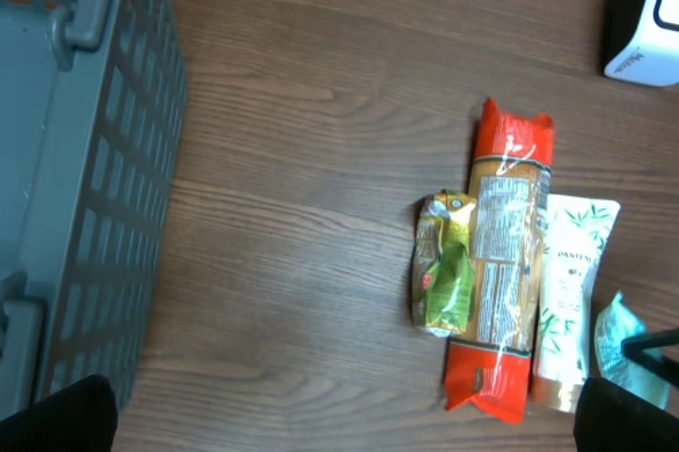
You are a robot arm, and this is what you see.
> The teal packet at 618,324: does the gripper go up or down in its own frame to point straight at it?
down
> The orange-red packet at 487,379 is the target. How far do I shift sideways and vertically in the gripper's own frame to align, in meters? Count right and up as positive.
(0.134, -0.213)
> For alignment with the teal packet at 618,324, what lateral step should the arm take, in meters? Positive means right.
0.263
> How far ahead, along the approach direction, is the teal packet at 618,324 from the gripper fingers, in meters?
0.266
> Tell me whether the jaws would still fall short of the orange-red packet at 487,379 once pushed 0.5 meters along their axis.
Nope
